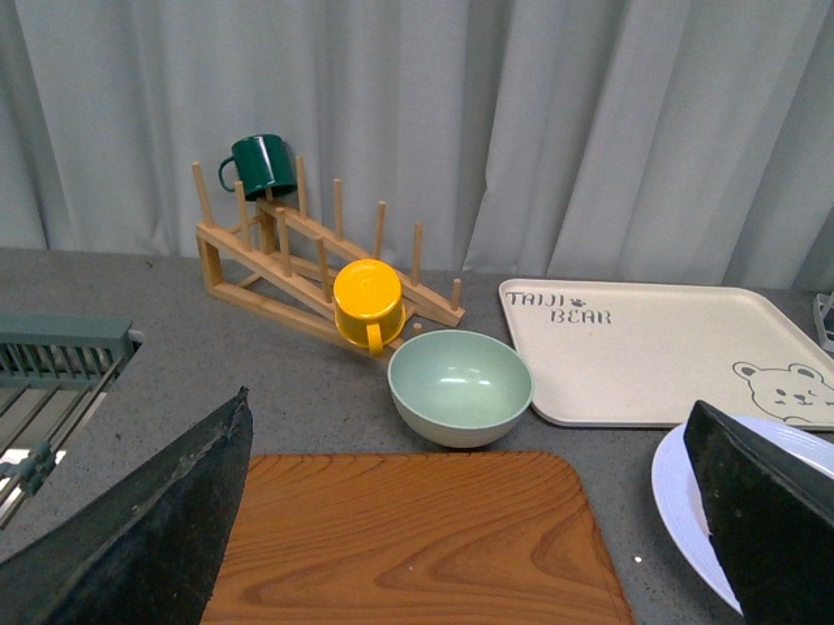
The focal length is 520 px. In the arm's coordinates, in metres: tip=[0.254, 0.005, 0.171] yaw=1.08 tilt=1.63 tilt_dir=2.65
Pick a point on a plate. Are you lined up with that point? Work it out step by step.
Plate: pixel (693, 533)
Spot straight below the gripper: below the image
Offset right in the image: about 0.207 m
Offset up in the image: about 0.191 m
Image right, in the arm's axes = (cos(yaw), sin(yaw)) = (cos(1.08), sin(1.08)) = (0.471, 0.882)
Image up, in the arm's axes = (-sin(yaw), cos(yaw)) = (-0.882, 0.471)
Move = offset right * image right + offset up * image up = 0.207 * (0.471, 0.882) + 0.191 * (-0.882, 0.471) = (-0.071, 0.273) m
Goal = tip + move = (0.254, 0.005) + (-0.071, 0.273) = (0.183, 0.278) m
Length of the move = sqrt((-0.071)^2 + 0.273^2) = 0.282 m
Lined up (within 0.02 m)? 0.282 >= 0.02, so no
